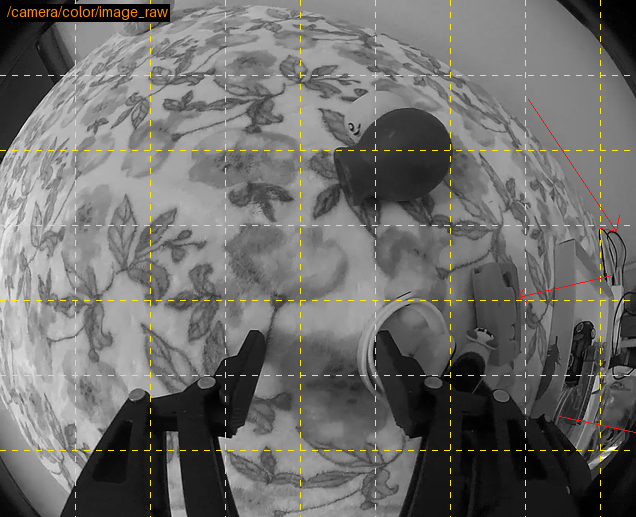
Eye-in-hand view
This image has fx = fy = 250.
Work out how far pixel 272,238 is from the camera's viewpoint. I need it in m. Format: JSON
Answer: {"answer_m": 0.133}
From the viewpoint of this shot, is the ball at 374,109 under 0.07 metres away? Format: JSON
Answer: {"answer": false}
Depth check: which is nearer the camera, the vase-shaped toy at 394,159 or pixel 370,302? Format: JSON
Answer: {"answer": "vase-shaped toy at 394,159"}
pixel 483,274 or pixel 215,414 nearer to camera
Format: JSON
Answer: {"answer": "pixel 215,414"}
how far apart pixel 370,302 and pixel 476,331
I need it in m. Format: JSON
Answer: {"answer_m": 0.062}
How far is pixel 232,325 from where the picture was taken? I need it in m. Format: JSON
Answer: {"answer_m": 0.122}
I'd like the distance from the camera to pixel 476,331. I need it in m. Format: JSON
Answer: {"answer_m": 0.107}
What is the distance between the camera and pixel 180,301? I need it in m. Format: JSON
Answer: {"answer_m": 0.120}
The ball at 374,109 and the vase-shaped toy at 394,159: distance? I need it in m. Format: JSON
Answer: {"answer_m": 0.040}
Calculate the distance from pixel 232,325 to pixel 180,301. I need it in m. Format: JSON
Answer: {"answer_m": 0.034}
